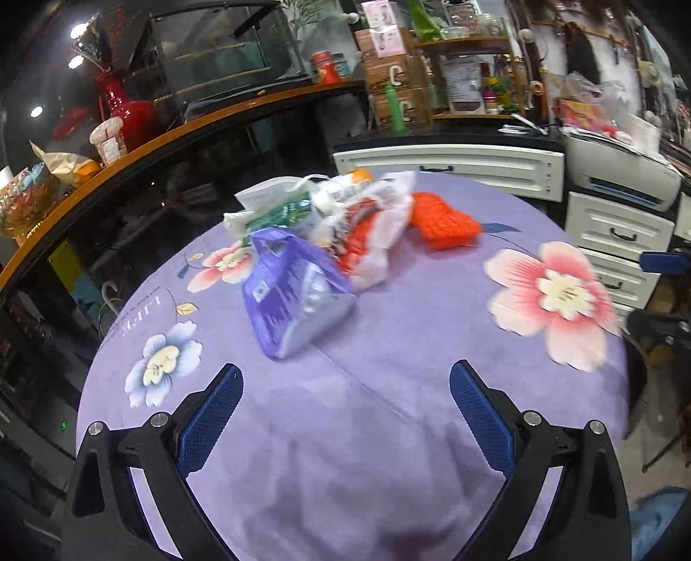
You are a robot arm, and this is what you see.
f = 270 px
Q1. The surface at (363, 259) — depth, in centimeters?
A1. 23.9 cm

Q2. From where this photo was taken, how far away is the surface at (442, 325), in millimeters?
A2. 201 mm

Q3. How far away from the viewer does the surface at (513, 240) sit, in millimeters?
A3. 256 mm

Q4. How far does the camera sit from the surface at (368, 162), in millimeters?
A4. 846 mm

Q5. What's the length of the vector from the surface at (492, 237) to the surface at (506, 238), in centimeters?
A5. 1.8 cm

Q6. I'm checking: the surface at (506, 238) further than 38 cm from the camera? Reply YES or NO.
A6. NO

